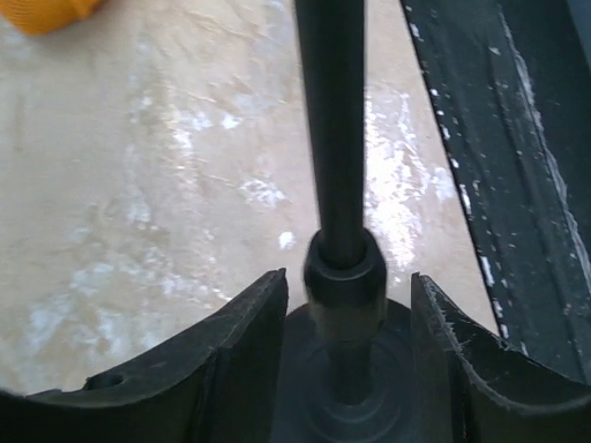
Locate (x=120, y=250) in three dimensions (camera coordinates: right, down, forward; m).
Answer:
(-0.093, 0.016, 0.288)

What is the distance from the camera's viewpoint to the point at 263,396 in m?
0.11

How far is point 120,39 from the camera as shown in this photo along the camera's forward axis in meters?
0.30

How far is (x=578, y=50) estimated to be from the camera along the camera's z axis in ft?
0.99

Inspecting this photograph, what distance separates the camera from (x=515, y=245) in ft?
0.94

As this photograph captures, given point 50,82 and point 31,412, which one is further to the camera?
point 50,82

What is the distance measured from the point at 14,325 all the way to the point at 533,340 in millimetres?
285

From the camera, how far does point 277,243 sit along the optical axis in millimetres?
290

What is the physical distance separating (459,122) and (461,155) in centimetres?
2.1

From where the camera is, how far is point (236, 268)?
0.29 meters

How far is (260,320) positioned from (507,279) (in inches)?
8.68

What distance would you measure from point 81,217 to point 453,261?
0.693 ft

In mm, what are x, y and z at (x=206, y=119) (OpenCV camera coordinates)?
(-51, -60, 299)

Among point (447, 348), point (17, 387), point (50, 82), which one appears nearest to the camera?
point (447, 348)

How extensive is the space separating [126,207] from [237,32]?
122 mm

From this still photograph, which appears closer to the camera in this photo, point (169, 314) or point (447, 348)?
point (447, 348)

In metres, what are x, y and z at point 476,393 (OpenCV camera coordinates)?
(0.025, 0.023, 0.065)

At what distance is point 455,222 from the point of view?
0.29 m

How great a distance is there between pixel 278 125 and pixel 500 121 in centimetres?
13.9

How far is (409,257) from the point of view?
0.951 ft

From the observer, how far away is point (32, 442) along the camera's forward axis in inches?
1.71

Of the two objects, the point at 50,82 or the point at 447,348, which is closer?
the point at 447,348

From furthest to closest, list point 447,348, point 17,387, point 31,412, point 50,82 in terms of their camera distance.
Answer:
1. point 50,82
2. point 17,387
3. point 447,348
4. point 31,412
